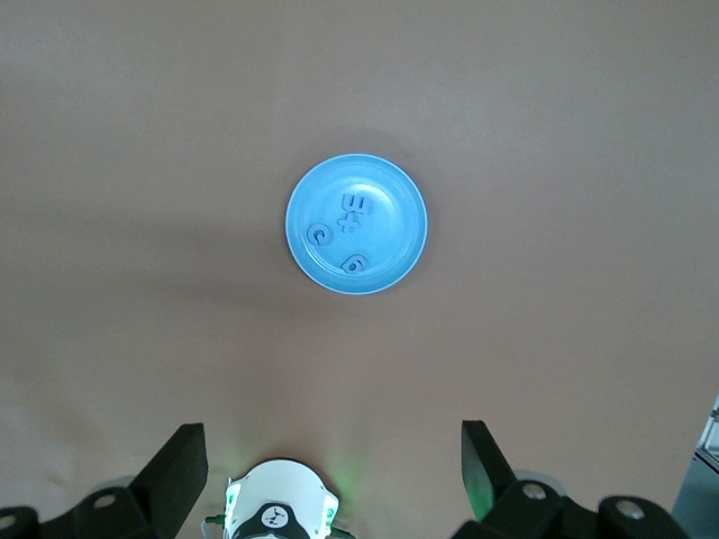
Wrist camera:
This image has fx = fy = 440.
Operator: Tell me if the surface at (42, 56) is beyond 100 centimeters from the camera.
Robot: no
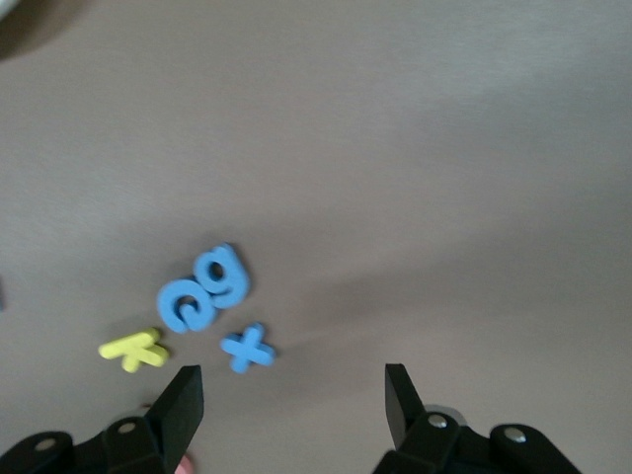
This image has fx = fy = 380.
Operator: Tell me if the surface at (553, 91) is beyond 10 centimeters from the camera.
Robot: yes
